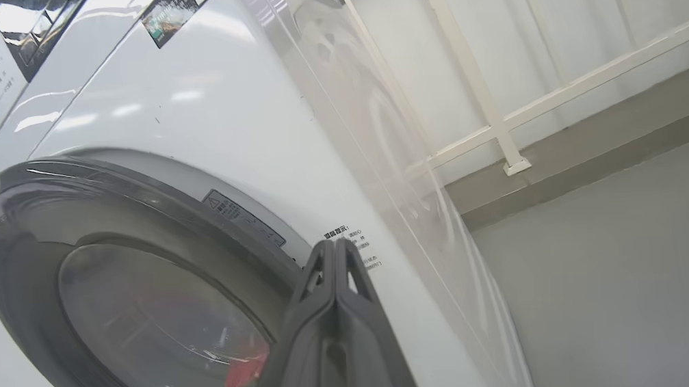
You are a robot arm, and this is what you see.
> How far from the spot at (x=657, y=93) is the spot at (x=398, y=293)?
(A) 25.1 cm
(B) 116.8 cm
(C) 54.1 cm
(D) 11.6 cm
(B) 116.8 cm
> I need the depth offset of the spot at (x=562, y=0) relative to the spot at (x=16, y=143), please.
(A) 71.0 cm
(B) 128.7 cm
(A) 71.0 cm
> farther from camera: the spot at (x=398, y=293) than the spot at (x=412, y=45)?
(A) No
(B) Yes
(A) No
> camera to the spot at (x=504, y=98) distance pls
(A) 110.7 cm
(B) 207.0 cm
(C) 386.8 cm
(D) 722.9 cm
(A) 110.7 cm
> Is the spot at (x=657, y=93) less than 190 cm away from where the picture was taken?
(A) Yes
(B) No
(A) Yes
